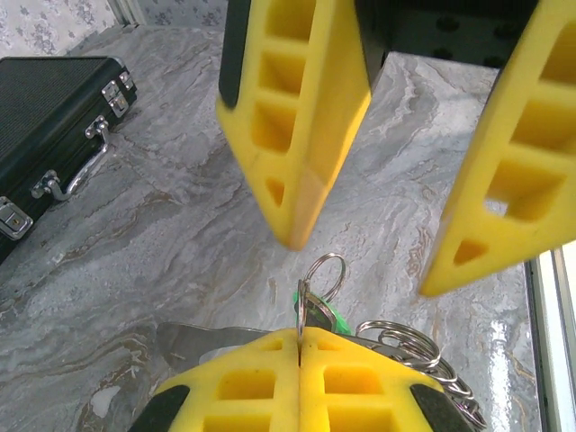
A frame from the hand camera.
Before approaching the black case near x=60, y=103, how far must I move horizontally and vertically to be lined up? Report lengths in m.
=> About 0.27 meters left and 0.02 meters up.
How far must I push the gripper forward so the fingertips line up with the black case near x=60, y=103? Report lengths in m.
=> 0.34 meters or so.
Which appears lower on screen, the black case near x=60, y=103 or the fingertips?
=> In the image, the fingertips appear lower than the black case near x=60, y=103.
